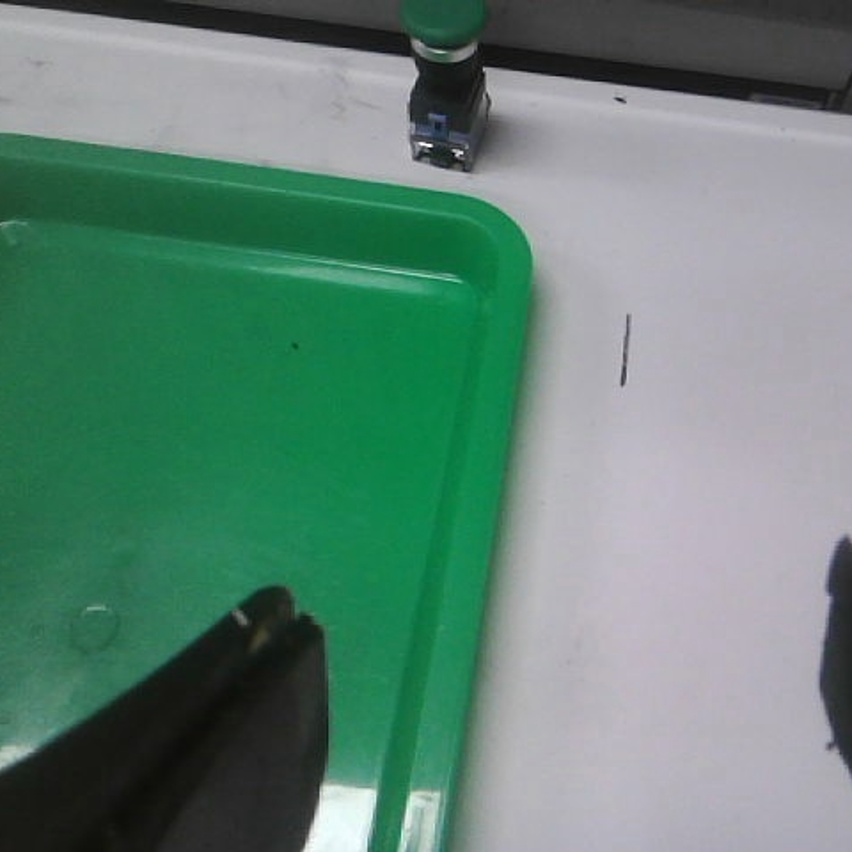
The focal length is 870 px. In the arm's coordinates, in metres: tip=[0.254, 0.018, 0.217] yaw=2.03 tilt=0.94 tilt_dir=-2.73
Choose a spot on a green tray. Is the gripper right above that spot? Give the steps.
Green tray: pixel (254, 368)
Spot straight below the gripper: (542, 841)
Offset right in the image ≈ -0.116 m
Offset up in the image ≈ 0.173 m
Image right, in the arm's axes = (cos(yaw), sin(yaw)) = (cos(2.03), sin(2.03)) = (-0.443, 0.896)
Image up, in the arm's axes = (-sin(yaw), cos(yaw)) = (-0.896, -0.443)
Move = offset right × image right + offset up × image up = -0.116 × (-0.443, 0.896) + 0.173 × (-0.896, -0.443) = (-0.104, -0.181) m
Goal = tip + move = (0.254, 0.018) + (-0.104, -0.181) = (0.150, -0.163) m
Length of the move = √((-0.104)² + (-0.181)²) = 0.209 m
Lined up (within 0.02 m)? 0.209 ≥ 0.02, so no
